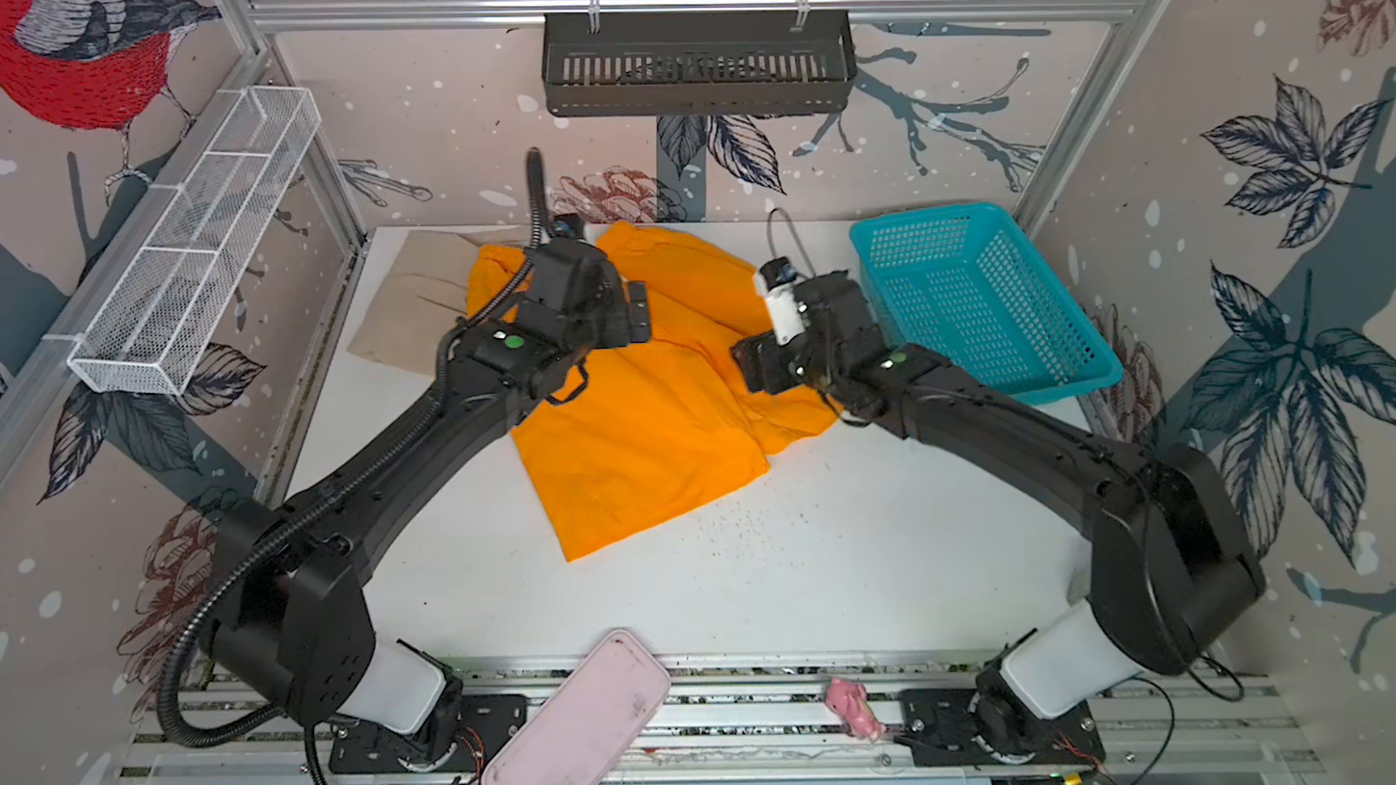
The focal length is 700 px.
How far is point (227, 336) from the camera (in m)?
0.949
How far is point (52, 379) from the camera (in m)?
0.614
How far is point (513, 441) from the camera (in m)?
0.954
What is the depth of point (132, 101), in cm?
77.1
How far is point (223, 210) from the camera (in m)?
0.827
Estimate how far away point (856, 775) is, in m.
0.716
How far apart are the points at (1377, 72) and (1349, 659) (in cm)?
55.7
